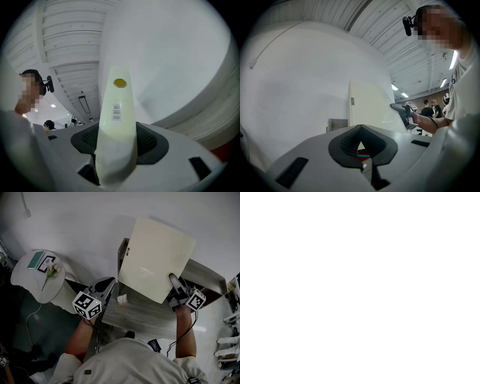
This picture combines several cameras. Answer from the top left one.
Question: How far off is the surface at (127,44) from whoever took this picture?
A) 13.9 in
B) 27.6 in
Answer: A

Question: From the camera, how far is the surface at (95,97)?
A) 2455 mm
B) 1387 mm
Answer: A

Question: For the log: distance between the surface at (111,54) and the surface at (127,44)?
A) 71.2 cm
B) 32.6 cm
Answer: B

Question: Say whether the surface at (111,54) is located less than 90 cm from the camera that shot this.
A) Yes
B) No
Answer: A

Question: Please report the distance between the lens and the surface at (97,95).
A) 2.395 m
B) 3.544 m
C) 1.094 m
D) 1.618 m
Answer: A

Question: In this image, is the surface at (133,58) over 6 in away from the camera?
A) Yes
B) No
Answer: A

